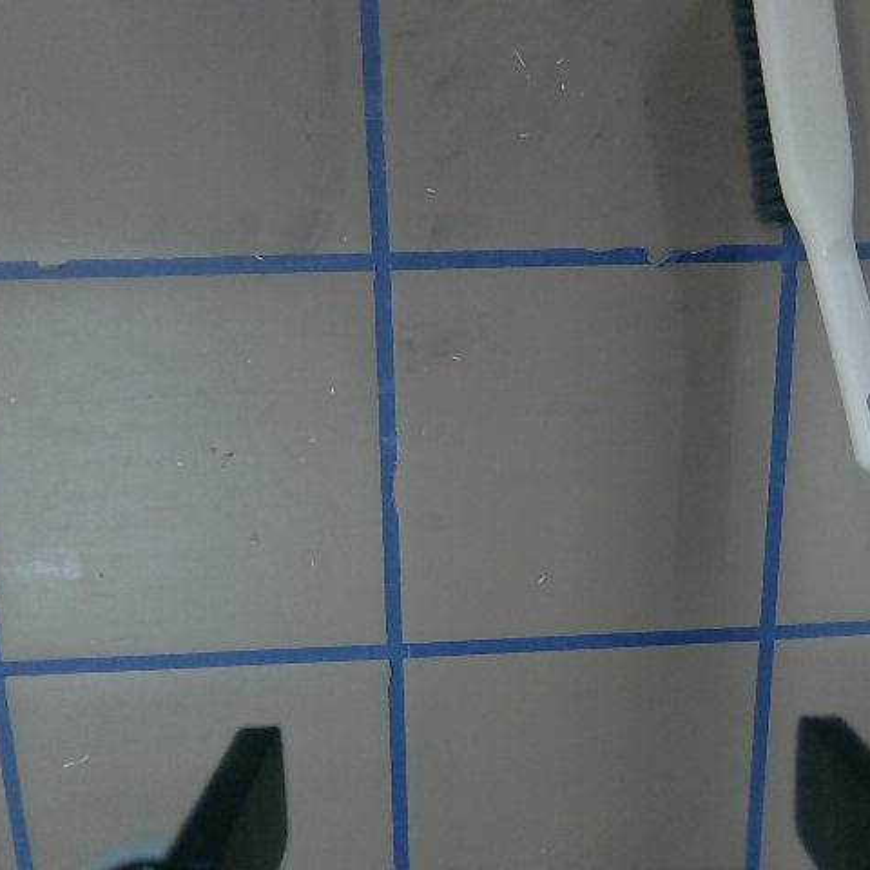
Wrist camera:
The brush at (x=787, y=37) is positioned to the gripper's right.
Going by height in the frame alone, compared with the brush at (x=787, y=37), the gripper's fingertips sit lower.
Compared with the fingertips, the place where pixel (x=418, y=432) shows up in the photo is higher.
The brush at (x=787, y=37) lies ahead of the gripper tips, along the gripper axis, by 28.8 centimeters.
